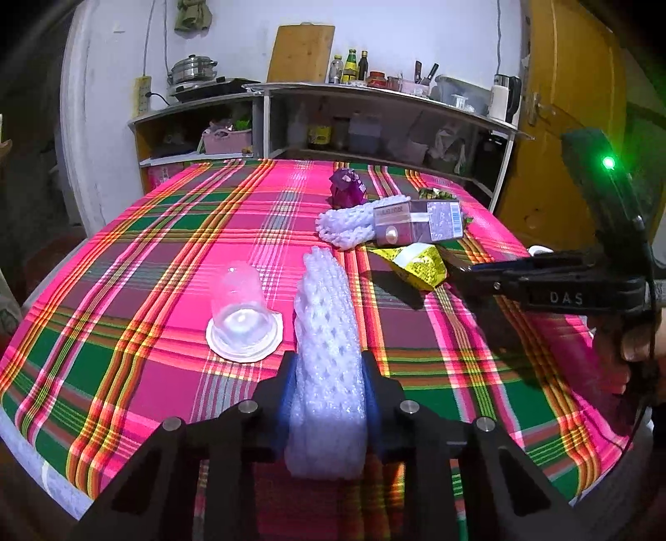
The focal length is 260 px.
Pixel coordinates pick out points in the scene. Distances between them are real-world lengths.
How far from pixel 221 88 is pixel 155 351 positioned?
1129 millimetres

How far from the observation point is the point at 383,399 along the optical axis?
3.30 inches

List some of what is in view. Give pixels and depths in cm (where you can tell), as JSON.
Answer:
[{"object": "upturned clear plastic cup", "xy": [241, 308]}, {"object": "plaid tablecloth", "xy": [145, 257], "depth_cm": 19.8}]

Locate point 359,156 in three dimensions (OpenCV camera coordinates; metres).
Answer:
(0.147, -0.663, 1.134)

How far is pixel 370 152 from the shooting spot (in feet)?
3.71

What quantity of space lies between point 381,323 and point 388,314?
0.01 m

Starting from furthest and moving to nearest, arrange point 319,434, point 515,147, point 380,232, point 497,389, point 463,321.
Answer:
point 515,147 > point 380,232 > point 463,321 > point 497,389 > point 319,434

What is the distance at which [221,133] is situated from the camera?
851 millimetres

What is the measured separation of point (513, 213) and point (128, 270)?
1458 millimetres

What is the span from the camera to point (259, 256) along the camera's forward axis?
210 mm

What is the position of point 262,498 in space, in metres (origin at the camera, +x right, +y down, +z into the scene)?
(-0.029, 0.087, 0.079)

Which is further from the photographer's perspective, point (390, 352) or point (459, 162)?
point (459, 162)

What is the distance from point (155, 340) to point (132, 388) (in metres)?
0.04

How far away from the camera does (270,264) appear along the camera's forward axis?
0.661 ft

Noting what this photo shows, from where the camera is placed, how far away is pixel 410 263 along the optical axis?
0.550ft

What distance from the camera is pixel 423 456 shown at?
0.05m

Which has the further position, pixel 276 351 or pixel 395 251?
pixel 395 251

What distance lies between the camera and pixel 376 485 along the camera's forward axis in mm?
87
